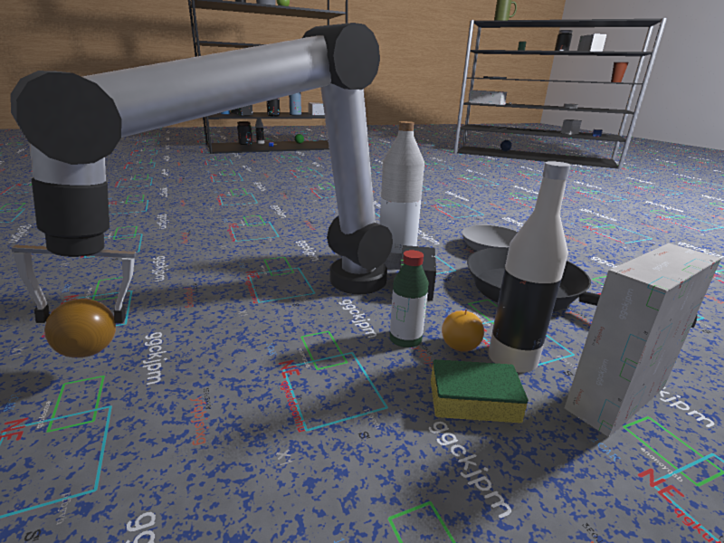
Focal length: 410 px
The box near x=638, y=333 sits 45 cm from the camera.
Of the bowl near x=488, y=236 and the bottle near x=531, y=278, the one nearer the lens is the bottle.
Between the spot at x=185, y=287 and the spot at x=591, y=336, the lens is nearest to the spot at x=591, y=336.
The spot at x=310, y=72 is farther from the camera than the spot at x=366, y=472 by 15 cm.
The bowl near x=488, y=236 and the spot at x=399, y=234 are 33 cm apart.
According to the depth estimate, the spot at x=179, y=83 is 50 cm from the camera.
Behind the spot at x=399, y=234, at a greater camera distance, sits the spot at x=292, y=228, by 26 cm.
